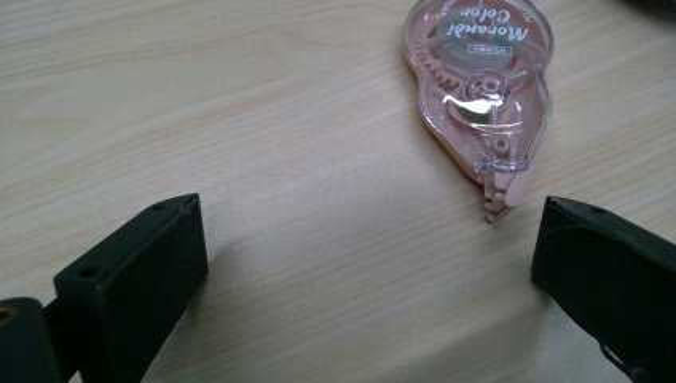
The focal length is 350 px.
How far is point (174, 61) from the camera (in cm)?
13.7
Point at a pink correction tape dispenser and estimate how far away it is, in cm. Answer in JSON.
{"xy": [480, 43], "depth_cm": 12.4}
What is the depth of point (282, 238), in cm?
10.4
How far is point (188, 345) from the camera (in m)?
0.092
